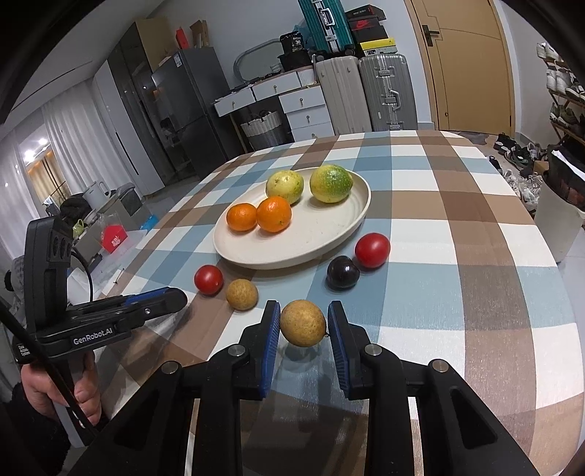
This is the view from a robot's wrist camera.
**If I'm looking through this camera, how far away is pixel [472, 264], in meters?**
approximately 0.160 m

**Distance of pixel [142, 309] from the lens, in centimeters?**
approximately 14.8 cm

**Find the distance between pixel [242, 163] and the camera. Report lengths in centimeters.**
approximately 57.5 cm

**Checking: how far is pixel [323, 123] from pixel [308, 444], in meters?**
approximately 1.846 m

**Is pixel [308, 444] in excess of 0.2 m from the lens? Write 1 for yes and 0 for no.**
0

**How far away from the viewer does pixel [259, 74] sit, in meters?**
approximately 1.666 m

